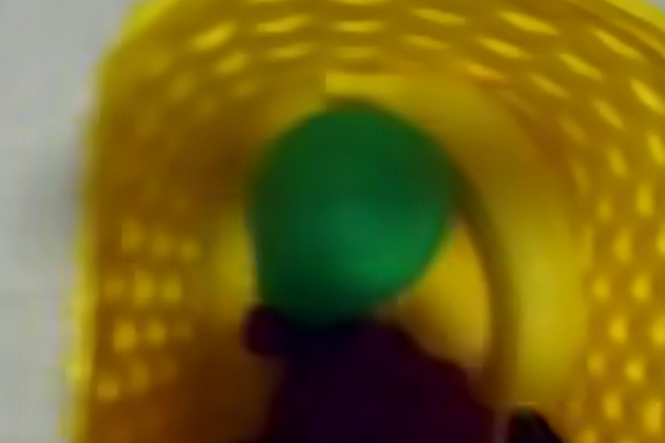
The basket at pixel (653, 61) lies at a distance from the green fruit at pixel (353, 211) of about 3.8 in.
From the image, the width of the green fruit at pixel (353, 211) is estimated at 2.4 in.
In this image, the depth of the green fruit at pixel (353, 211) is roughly 9.6 in.
